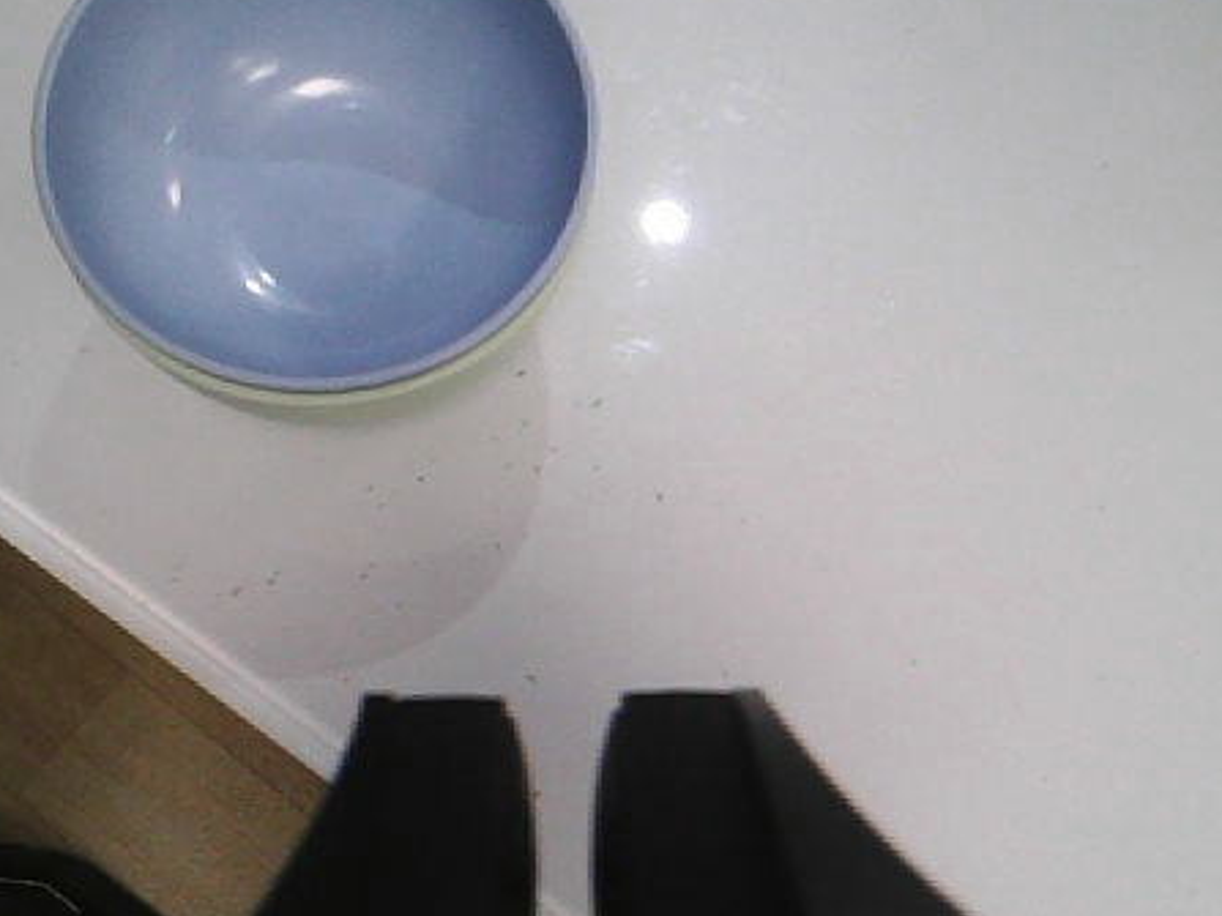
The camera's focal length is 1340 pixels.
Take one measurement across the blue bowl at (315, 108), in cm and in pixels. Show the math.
Real size: about 13.2 cm
Edge pixels: (36, 139), (589, 139)
Size in the image = 589 - 36 = 553 px
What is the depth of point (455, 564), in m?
0.358
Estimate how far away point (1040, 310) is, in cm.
39.5
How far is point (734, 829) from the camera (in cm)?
9.4
